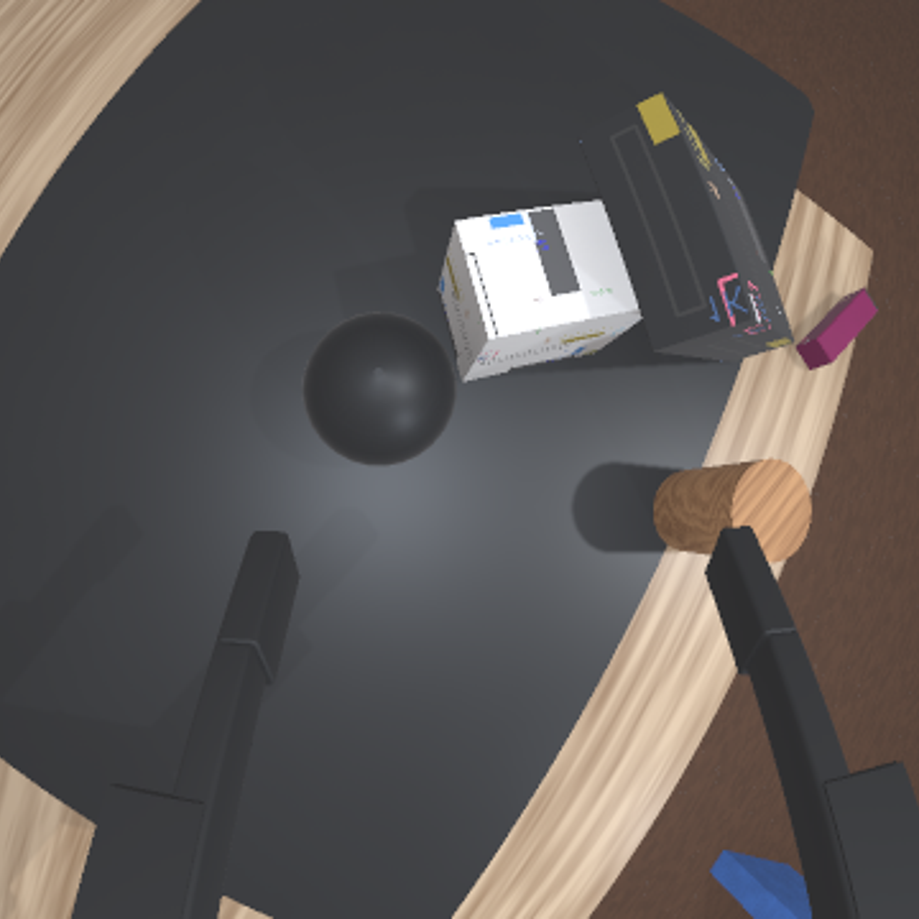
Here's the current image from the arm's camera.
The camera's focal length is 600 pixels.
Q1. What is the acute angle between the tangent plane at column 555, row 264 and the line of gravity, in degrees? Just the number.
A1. 90

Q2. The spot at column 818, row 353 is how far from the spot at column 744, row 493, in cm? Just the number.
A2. 12.3

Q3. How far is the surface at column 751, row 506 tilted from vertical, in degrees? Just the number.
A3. 90

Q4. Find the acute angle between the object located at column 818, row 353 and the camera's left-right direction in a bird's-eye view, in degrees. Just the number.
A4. 38

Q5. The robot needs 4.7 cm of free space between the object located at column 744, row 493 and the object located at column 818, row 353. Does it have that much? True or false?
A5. True.

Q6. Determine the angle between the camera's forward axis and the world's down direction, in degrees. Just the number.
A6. 8

